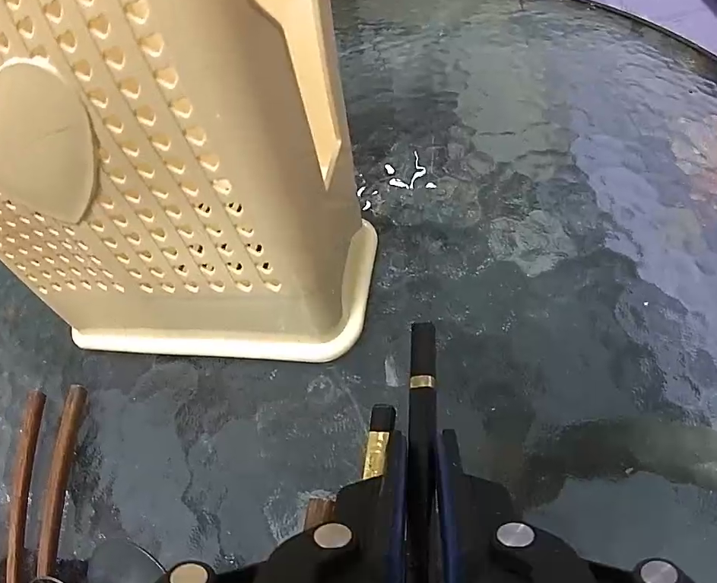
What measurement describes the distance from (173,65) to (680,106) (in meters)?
0.279

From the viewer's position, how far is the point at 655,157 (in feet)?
0.631

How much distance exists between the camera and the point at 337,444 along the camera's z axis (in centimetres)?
13.8

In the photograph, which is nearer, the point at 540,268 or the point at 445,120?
the point at 540,268

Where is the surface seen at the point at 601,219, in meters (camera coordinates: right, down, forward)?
(0.099, -0.031, 0.173)

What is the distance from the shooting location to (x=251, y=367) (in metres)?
0.161

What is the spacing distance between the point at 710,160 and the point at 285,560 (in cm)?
25.5

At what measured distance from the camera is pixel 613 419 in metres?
0.124

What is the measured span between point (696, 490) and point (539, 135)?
0.581 ft

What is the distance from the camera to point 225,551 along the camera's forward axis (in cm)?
12.3

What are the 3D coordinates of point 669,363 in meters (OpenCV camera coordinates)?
(0.104, 0.023, 0.130)

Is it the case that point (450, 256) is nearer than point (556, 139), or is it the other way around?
point (450, 256)

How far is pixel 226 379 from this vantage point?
160 millimetres

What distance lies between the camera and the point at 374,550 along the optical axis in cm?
7.1

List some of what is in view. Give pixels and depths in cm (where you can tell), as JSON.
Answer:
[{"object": "black chopstick", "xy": [420, 365]}, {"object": "cream holder", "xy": [115, 137], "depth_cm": 8.8}]

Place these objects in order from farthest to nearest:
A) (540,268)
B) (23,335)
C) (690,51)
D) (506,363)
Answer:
(690,51) > (23,335) > (540,268) > (506,363)

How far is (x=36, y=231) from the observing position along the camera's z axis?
0.123 metres

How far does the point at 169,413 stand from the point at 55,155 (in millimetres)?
99
